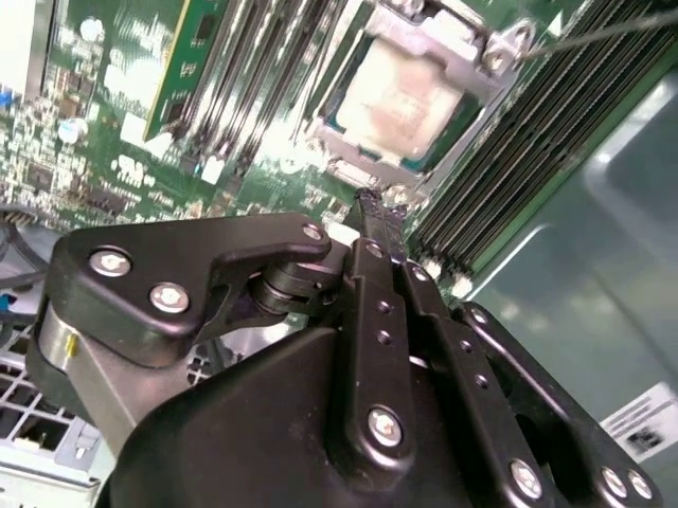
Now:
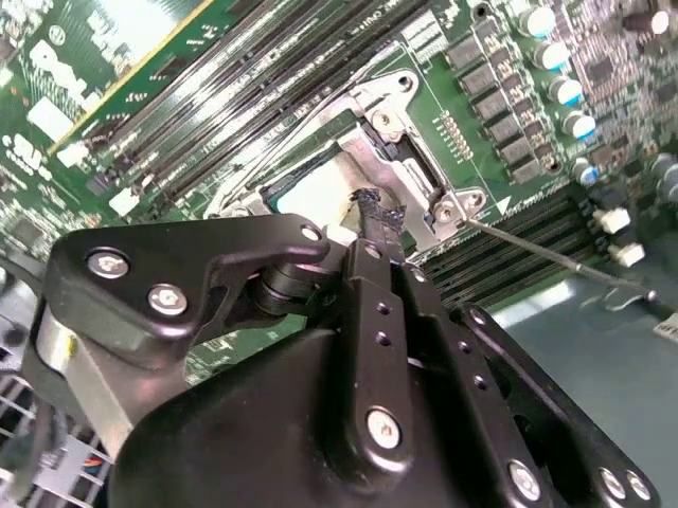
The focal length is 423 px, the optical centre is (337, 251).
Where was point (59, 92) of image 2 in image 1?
[134, 105]
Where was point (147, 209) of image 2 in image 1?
[232, 170]
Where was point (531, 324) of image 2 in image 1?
[640, 140]
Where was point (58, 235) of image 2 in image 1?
hidden
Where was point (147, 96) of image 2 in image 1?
[197, 67]
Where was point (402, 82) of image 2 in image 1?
out of view
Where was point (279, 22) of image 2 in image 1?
out of view
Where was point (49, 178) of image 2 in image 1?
[153, 183]
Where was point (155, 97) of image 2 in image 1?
[204, 66]
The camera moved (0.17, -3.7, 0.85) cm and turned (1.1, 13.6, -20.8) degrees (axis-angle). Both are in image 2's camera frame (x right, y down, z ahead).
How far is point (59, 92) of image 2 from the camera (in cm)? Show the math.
Same point in image 1: (134, 105)
Lens distortion: small
Without the rotation = (134, 105) rotated by (-1.1, -13.6, 20.8) degrees = (75, 4)
Disparity in y = 4 − 92 = -88 px
Pixels from centre = 4 − 251 = -247 px
Depth = (focal length × move down − pixels from centre × move ahead) ÷ disparity = (423 × (-3.7) − (-247) × 0.85) ÷ (-88) = (-1565.1 − (-209.95)) ÷ (-88) = -1355.15 ÷ (-88) = 15.4 cm
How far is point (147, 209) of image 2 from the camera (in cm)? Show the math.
Same point in image 1: (232, 170)
Lens distortion: small
Without the rotation = (232, 170) rotated by (-1.1, -13.6, 20.8) degrees = (158, 118)
Disparity in y = 118 − 209 = -91 px
Pixels from centre = 118 − 251 = -133 px
Depth = (focal length × move down − pixels from centre × move ahead) ÷ disparity = (423 × (-3.7) − (-133) × 0.85) ÷ (-91) = (-1565.1 − (-113.05)) ÷ (-91) = -1452.05 ÷ (-91) = 16.0 cm
